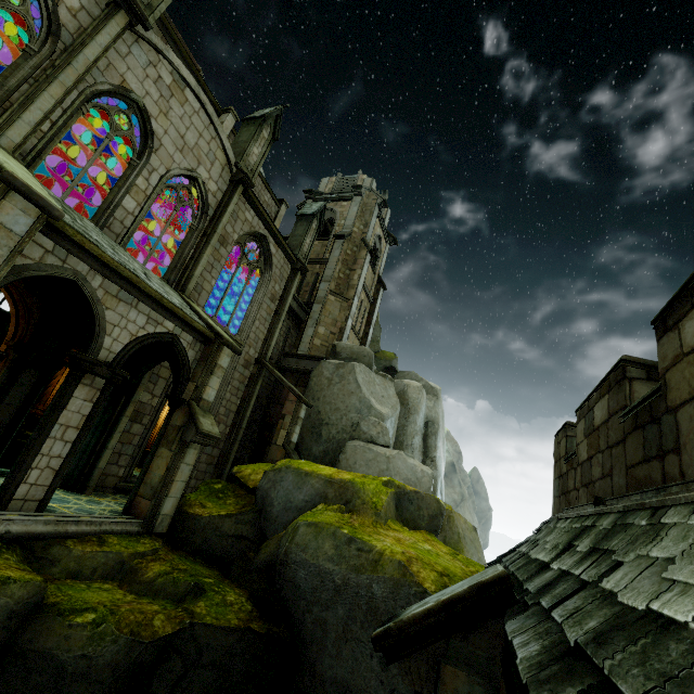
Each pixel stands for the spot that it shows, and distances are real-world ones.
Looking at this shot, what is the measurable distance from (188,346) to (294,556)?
21.5ft

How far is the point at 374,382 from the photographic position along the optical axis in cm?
1945

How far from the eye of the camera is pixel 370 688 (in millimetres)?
5656

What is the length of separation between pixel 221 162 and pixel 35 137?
22.4ft

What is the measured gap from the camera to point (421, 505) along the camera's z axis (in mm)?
10148

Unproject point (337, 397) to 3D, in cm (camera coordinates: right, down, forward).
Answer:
(-47, 257, 1766)

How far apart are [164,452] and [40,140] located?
875 centimetres

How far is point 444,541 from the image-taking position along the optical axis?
16828 mm

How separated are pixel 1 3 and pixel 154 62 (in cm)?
401

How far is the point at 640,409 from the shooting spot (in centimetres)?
407

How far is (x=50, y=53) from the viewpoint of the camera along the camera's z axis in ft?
29.3

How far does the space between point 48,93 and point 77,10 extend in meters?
2.97

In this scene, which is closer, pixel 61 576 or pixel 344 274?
pixel 61 576

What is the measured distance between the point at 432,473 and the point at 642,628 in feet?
47.1

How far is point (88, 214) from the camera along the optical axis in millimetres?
18891

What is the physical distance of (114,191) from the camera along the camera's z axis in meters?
10.9

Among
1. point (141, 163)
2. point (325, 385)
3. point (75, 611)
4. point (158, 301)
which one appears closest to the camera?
point (75, 611)

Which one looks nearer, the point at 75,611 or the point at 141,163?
the point at 75,611

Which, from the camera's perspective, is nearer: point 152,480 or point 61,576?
point 61,576

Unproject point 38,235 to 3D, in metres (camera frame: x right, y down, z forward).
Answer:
(-6.09, -2.19, 6.85)

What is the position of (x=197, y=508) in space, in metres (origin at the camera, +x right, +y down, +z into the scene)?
(-4.31, 4.66, 10.04)

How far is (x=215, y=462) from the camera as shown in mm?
15984

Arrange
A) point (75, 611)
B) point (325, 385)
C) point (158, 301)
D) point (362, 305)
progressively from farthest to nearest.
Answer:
point (362, 305) > point (325, 385) > point (158, 301) > point (75, 611)
